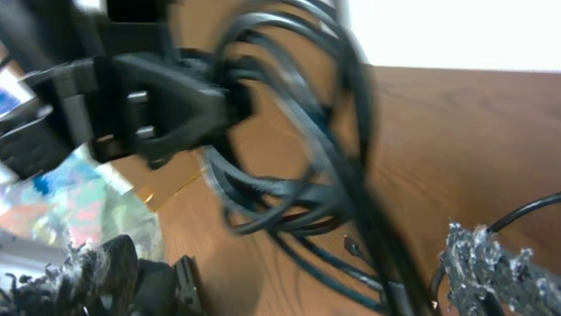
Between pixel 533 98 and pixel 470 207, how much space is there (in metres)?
0.258

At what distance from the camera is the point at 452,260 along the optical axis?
0.088m

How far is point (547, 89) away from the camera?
521 millimetres

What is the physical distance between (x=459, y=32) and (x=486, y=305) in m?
0.727

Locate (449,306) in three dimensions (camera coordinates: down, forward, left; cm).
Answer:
(17.4, 35.7, -19.8)

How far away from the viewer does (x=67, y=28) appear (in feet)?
0.734

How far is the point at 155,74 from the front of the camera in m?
0.169

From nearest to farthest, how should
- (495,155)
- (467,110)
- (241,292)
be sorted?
(495,155) → (241,292) → (467,110)

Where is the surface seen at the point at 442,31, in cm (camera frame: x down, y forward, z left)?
(-28.4, 68.1, -36.5)

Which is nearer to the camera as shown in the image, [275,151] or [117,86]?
[117,86]

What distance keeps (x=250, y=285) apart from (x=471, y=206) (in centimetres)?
37.8

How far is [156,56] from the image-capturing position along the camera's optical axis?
0.181 m

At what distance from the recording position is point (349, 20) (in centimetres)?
91.4

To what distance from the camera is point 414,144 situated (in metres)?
0.595

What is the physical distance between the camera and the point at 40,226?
2.935ft

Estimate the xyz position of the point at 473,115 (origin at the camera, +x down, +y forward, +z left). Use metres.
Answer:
(-0.081, 0.571, -0.364)

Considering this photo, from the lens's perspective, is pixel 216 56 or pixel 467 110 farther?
pixel 467 110

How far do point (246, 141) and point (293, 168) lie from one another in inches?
12.49

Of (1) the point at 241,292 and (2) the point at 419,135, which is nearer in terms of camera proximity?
(1) the point at 241,292

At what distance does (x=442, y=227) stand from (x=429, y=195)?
0.066m

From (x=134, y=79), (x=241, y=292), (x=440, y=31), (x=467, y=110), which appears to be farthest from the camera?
(x=440, y=31)

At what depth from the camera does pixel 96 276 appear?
74 millimetres

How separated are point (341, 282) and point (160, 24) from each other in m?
0.409
